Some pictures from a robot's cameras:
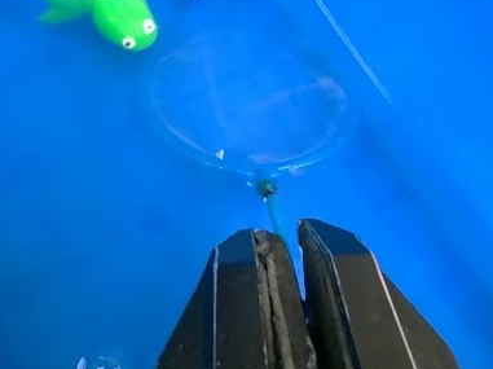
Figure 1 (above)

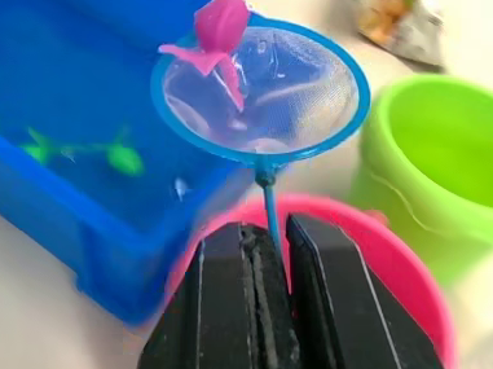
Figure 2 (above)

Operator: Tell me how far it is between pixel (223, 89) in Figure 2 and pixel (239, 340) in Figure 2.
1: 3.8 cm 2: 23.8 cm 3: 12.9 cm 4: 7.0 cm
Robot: 3: 12.9 cm
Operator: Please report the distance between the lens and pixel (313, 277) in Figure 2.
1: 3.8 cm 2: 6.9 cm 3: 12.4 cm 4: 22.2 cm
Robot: 2: 6.9 cm
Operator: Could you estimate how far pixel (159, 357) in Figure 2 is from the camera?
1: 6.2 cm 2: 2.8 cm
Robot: 1: 6.2 cm
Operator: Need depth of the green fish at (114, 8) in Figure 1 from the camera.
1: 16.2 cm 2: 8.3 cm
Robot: 1: 16.2 cm
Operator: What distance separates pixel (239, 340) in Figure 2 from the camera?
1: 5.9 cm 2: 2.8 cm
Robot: 1: 5.9 cm
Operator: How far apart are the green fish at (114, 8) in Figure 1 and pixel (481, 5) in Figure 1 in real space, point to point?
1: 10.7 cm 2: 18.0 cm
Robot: 1: 10.7 cm
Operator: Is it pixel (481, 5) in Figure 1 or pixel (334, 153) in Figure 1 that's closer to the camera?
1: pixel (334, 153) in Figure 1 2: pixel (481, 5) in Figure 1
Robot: 2: pixel (481, 5) in Figure 1
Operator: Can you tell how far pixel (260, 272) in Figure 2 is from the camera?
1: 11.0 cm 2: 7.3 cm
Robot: 2: 7.3 cm
